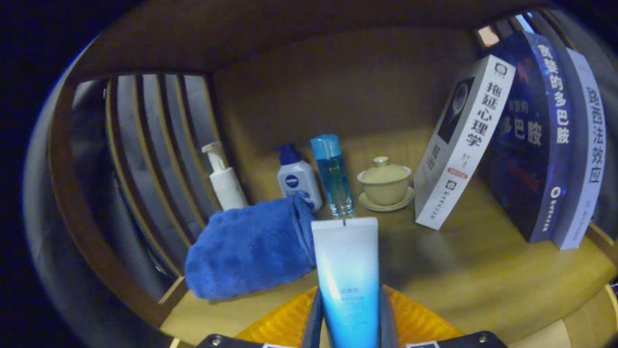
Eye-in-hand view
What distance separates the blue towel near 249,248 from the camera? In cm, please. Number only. 20.4
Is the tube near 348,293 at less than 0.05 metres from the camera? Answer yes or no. No.
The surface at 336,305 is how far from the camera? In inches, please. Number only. 4.3
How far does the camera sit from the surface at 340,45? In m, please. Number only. 0.331
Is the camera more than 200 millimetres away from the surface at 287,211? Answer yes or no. Yes.
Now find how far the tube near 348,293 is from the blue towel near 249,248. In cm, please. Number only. 12.5
